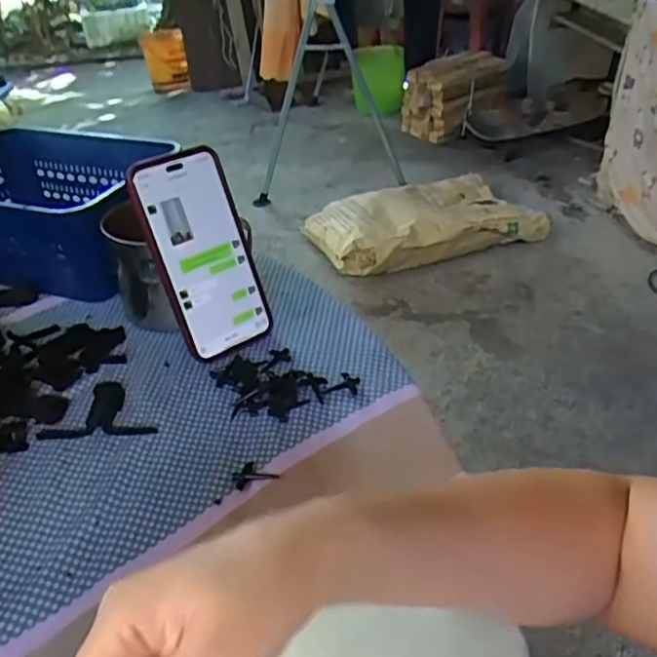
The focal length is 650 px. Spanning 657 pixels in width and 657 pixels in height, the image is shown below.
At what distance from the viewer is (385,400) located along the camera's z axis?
0.48m

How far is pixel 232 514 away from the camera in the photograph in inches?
15.54

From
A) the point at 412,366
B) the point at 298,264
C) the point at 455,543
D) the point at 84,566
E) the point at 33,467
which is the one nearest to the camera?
the point at 455,543

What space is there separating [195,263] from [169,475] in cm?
16.9

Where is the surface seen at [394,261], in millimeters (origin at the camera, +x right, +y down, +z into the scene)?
(217, -220, 2138)

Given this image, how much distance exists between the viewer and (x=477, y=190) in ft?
9.09

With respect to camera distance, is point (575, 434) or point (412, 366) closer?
point (575, 434)

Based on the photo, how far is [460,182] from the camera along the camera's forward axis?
9.235 feet

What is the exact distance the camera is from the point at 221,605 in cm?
21.9

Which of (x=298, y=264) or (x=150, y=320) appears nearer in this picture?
(x=150, y=320)

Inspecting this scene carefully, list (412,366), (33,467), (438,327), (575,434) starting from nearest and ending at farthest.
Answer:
(33,467), (575,434), (412,366), (438,327)

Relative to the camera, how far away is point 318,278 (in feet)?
7.44

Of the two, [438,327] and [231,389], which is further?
[438,327]

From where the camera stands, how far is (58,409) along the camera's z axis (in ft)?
1.57

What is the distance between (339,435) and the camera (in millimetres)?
445

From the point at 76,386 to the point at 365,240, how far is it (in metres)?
1.66

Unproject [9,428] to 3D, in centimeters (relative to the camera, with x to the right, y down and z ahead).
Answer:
(-22.6, 7.1, 45.8)

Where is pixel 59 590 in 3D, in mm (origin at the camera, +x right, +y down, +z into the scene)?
(-151, 147, 364)

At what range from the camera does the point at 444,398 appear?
1.67 meters

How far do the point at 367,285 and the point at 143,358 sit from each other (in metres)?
1.64

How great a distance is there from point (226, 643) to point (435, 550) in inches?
4.52

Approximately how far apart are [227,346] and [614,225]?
227.5 centimetres

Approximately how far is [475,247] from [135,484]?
6.347 feet
